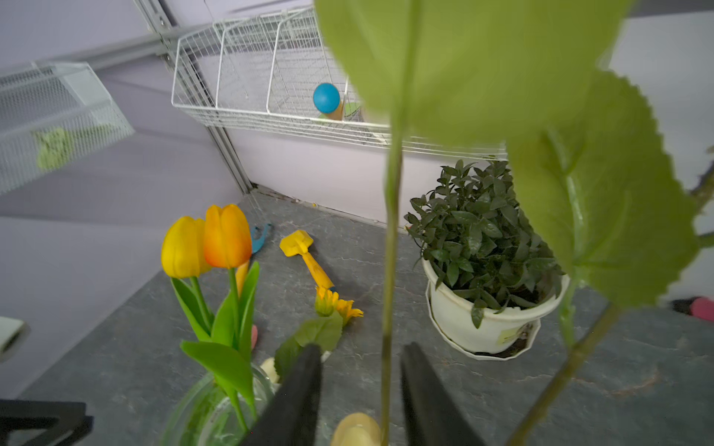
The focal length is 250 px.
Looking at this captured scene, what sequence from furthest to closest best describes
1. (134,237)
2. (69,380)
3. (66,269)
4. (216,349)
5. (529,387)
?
1. (134,237)
2. (66,269)
3. (69,380)
4. (529,387)
5. (216,349)

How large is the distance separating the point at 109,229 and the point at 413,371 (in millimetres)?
733

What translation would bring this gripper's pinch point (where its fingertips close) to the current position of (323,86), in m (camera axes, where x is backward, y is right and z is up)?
(-0.138, -0.034, 0.164)

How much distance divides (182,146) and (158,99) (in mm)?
107

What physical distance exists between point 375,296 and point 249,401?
0.899 ft

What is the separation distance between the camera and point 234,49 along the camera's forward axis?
19.69 inches

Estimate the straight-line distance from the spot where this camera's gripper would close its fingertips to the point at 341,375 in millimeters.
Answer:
334

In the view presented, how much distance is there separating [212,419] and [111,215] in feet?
1.809

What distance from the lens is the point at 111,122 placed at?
1.316ft

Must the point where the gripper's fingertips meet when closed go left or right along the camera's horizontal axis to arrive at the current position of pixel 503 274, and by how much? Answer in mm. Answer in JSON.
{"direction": "right", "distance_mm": 155}

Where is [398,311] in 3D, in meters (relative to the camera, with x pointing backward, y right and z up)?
(-0.435, 0.068, -0.154)

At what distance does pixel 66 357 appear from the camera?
47.5cm

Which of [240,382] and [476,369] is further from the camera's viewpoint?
[476,369]

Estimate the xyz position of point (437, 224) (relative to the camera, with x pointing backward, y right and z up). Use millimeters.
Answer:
(-298, 94, -8)

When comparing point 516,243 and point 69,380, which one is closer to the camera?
point 516,243

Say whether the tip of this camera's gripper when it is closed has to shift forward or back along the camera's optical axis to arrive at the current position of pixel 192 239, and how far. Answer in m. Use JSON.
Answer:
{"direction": "forward", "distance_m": 0.094}

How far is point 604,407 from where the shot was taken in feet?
1.016

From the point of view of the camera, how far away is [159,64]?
1.860 ft

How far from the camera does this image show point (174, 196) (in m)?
0.647

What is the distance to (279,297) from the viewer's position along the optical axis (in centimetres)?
49.2

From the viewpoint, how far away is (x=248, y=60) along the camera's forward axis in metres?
0.499

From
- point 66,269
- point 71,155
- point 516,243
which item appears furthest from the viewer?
point 66,269

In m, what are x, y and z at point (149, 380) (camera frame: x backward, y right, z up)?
(-0.419, -0.352, -0.256)

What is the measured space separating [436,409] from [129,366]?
1.980ft

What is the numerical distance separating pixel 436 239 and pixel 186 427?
0.957 ft

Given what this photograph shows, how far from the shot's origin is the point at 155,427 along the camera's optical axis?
368 millimetres

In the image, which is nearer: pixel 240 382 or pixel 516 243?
pixel 240 382
